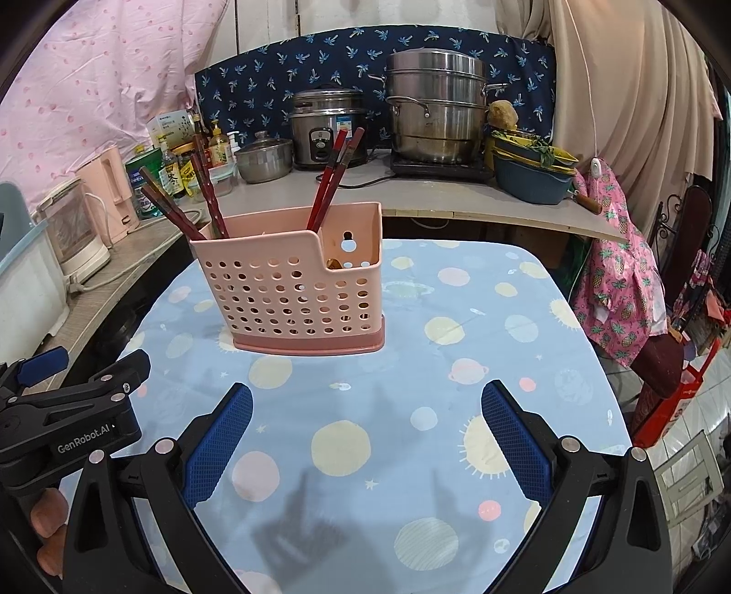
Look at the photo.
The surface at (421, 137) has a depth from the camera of 24.2 in.
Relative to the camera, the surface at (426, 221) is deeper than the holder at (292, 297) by 12.0 in.
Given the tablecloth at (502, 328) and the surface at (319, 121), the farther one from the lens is the surface at (319, 121).
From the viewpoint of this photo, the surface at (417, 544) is 6.1 in away.
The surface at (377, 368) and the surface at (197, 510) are 9.2 in apart.
